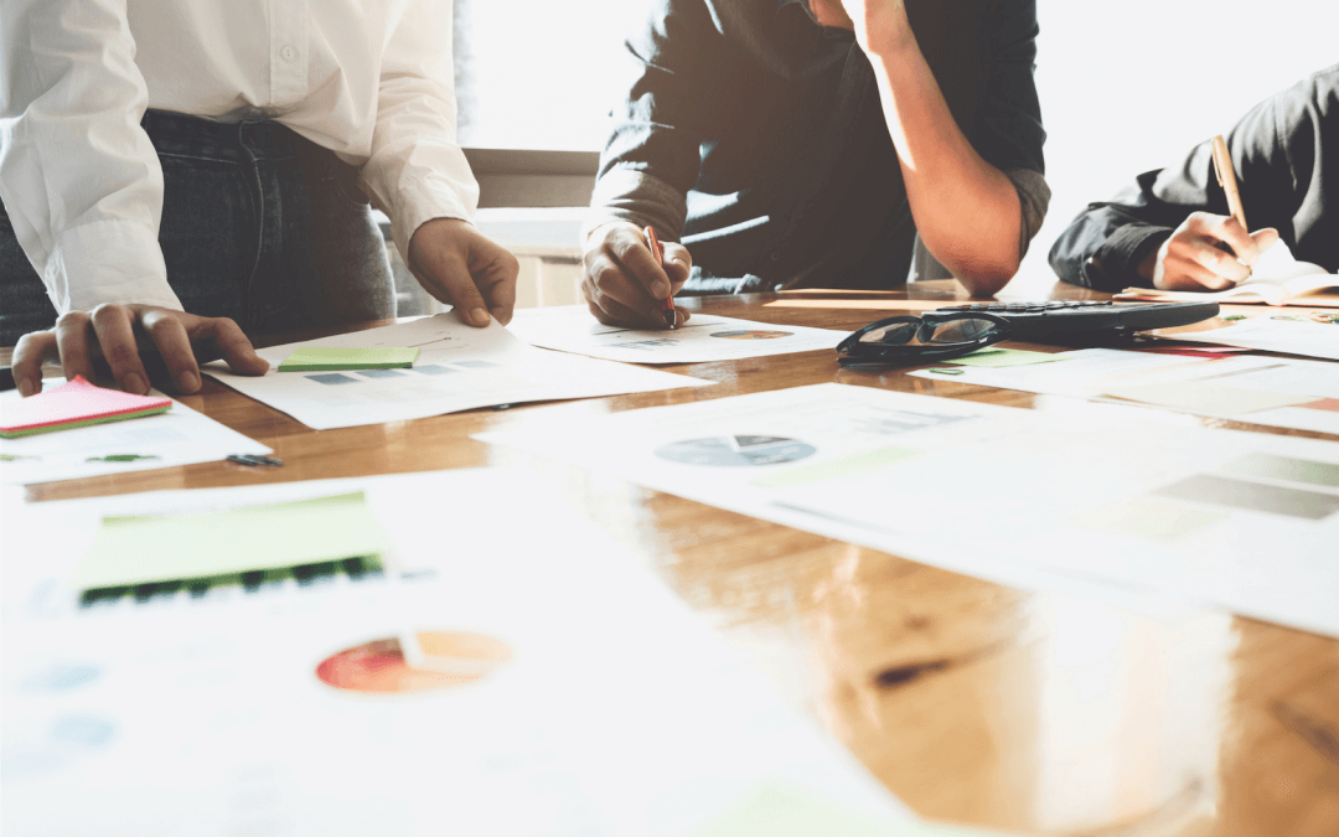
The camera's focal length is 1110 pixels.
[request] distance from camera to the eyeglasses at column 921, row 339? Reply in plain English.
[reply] 68.9 cm, roughly.
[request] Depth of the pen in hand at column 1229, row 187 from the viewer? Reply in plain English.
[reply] It's 115.9 cm away.
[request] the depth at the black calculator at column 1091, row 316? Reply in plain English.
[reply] The depth is 72.3 cm.
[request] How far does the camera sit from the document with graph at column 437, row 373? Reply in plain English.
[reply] About 64.5 cm from the camera.
